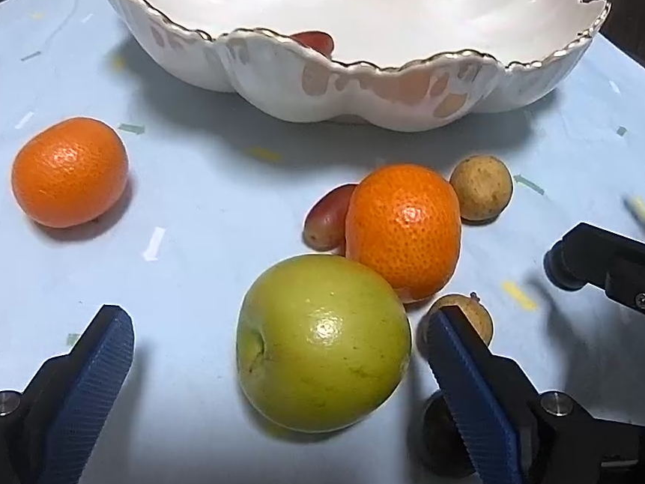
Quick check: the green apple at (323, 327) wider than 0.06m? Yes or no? no
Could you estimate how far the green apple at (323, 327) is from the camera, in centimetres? 10.1cm
